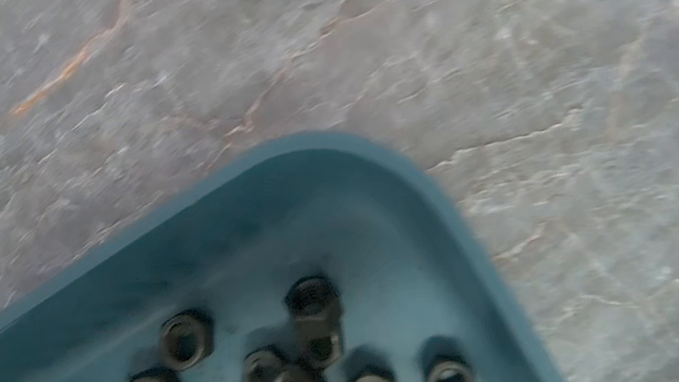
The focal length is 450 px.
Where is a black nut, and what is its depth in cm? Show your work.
Location: (312, 301)
Opposite edges: (295, 329), (341, 314)
Size in pixels = sqrt((341 - 295)^2 + (329 - 314)^2) = 48 px
Physical size ≈ 1.9 cm
Distance = focal length * physical size / size in pixels = 450 * 1.9 / 48 = 17.8 cm
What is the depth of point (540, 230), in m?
0.18
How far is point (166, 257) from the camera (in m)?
0.17
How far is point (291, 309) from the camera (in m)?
0.18
